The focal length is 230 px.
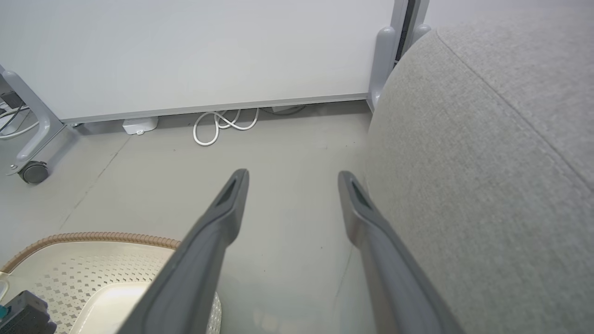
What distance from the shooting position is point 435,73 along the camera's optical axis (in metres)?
0.200

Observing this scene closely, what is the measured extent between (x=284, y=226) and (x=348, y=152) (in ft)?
0.846

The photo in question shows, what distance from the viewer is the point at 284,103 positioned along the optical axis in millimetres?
632

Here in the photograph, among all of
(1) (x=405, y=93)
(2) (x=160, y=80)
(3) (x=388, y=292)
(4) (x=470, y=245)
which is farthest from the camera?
(2) (x=160, y=80)

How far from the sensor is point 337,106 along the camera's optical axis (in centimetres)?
71.6

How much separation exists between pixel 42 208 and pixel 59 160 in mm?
190

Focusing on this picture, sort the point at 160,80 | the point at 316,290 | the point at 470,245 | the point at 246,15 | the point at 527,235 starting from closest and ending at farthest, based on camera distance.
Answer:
1. the point at 527,235
2. the point at 470,245
3. the point at 316,290
4. the point at 246,15
5. the point at 160,80

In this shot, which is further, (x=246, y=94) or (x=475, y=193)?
(x=246, y=94)

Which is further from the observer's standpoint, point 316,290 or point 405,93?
point 316,290

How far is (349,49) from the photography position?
1.727 feet

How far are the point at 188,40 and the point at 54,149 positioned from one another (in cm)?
60.1

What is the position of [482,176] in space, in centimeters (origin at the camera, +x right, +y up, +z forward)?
(11.4, -0.6, 13.3)

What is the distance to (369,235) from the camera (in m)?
0.070

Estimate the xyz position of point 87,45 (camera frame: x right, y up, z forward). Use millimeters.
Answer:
(-483, 283, 502)

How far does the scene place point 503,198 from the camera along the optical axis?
0.391 feet

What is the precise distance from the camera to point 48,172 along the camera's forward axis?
2.018 ft

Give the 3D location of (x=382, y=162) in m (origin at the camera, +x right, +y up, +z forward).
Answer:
(0.112, 0.005, 0.289)

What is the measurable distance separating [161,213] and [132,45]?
1.287ft

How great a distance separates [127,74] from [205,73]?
201 mm

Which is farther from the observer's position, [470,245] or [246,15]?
[246,15]

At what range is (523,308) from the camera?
0.097 meters

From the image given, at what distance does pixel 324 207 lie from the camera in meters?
0.482

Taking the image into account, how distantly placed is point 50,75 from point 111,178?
31.1 centimetres
